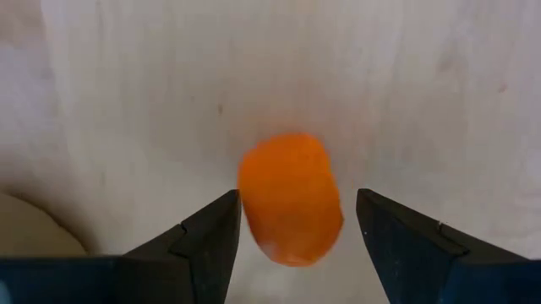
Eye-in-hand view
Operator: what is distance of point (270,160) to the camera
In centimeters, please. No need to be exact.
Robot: around 9cm
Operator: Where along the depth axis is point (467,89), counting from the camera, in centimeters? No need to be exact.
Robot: around 10cm
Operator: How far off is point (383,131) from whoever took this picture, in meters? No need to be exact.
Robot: around 0.11m
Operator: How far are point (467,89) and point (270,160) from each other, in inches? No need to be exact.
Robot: around 3in
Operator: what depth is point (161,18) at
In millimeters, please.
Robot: around 94mm
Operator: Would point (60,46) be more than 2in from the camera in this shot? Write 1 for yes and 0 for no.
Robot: 1
